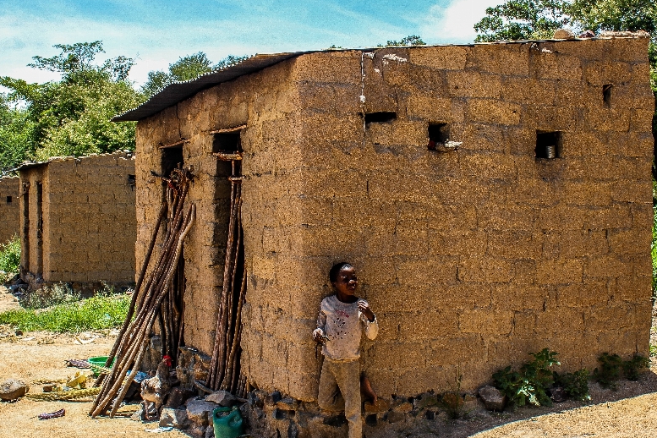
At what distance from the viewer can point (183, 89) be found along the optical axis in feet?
21.3

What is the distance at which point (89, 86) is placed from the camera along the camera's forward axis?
90.9 ft

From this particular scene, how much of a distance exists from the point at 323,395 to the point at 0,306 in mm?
10461

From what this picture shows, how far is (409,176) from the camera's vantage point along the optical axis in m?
5.25

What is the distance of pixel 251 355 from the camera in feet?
18.8

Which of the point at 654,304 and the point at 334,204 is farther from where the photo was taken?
the point at 654,304

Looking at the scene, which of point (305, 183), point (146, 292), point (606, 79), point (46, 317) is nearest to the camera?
point (305, 183)

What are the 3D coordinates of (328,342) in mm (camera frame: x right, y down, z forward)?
(0, 847, 4856)

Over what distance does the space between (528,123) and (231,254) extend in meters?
2.75

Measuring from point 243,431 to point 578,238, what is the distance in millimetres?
3177

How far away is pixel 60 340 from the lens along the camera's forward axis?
10.5 metres

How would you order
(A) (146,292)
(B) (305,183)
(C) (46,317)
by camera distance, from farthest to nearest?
1. (C) (46,317)
2. (A) (146,292)
3. (B) (305,183)

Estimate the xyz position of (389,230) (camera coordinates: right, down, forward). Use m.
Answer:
(0.45, 0.08, 5.18)

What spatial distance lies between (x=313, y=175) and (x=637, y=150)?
3.01m

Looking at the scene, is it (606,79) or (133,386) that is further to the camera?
(133,386)

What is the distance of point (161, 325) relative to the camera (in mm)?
7583

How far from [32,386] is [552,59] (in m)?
6.54

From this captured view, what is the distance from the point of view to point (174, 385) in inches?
275

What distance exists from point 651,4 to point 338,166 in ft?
50.6

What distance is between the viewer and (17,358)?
9.24 metres

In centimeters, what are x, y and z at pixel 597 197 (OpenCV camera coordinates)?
(228, -18, 594)

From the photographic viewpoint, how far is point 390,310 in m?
5.19
